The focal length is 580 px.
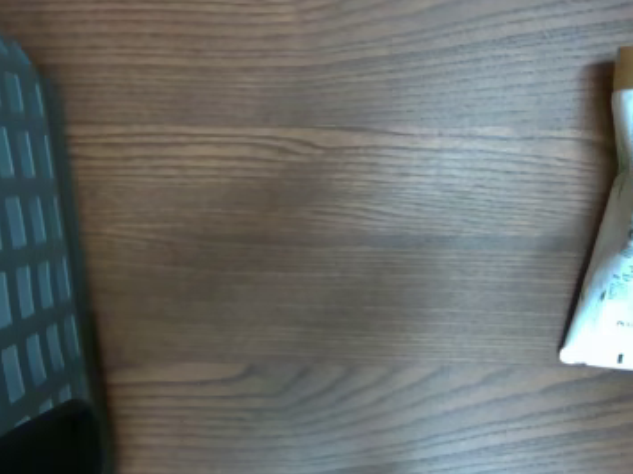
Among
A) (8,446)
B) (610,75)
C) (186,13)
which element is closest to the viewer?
(8,446)

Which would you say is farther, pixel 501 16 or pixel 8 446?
pixel 501 16

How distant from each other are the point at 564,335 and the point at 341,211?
6.96 inches

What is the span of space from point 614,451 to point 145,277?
35.1cm

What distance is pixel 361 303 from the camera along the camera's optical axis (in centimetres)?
40.0

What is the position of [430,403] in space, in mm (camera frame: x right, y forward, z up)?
(80, 400, -117)

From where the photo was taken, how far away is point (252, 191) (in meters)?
0.403

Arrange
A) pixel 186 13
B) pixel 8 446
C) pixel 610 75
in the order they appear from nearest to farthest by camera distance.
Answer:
1. pixel 8 446
2. pixel 610 75
3. pixel 186 13

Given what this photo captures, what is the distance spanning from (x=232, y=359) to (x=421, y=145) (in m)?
0.197

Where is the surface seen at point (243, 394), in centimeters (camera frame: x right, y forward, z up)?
(-5.0, 41.7, -11.0)

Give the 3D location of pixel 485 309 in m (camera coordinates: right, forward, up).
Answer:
(0.117, 0.389, -0.050)

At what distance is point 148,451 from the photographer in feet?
1.410

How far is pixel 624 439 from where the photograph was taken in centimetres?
38.4

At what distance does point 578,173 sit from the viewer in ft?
1.221

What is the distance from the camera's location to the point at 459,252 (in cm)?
38.8

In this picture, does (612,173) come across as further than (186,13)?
No

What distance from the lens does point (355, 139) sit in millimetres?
390

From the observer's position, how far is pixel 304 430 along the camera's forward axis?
1.356ft

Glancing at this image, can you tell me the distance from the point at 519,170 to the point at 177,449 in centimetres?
30.9

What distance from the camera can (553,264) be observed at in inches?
14.95

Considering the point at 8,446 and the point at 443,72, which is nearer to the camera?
the point at 8,446

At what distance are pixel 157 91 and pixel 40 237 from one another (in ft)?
0.403

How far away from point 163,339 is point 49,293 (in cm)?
9.0
